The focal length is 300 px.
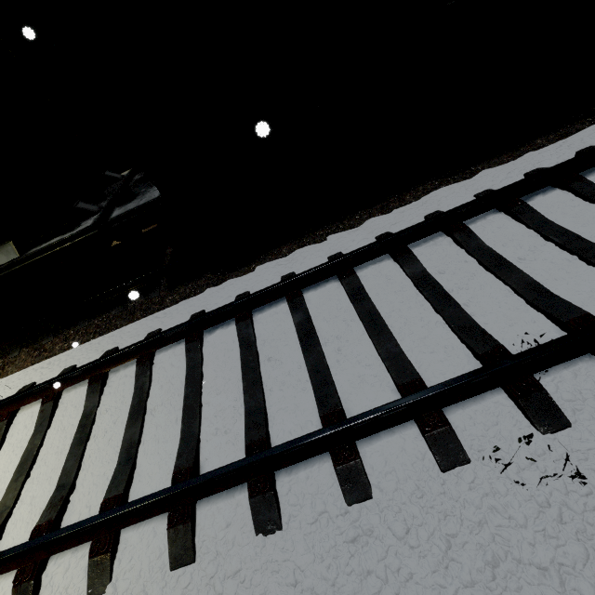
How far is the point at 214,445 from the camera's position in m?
3.01

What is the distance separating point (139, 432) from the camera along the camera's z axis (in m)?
3.40

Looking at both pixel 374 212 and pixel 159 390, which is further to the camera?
pixel 374 212

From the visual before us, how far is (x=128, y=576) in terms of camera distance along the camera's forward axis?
246cm

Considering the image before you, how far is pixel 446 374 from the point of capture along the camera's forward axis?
2.72 metres

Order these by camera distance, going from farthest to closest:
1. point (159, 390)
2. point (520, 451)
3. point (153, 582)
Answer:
1. point (159, 390)
2. point (153, 582)
3. point (520, 451)

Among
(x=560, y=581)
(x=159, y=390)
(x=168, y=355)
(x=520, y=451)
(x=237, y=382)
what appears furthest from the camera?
(x=168, y=355)

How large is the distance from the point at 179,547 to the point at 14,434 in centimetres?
346

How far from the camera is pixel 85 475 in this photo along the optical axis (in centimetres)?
329

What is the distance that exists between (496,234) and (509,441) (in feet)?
8.28

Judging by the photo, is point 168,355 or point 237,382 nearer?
point 237,382

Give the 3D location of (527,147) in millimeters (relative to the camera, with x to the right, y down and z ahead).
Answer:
(3819, -2492, 4938)

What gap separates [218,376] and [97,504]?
5.48 ft

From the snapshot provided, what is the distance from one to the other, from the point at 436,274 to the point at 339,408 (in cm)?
202

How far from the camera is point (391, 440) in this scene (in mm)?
2475

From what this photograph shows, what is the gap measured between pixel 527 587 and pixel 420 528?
24.2 inches

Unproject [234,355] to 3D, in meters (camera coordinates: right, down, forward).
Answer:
(-0.80, 0.74, 3.79)

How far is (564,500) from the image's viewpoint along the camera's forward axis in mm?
1949

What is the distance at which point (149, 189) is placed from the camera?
16.5 feet

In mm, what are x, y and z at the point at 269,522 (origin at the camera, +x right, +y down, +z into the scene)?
(-224, 1784, 2354)

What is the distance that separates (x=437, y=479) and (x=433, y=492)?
9 centimetres

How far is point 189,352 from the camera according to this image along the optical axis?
398cm

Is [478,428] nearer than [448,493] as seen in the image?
No
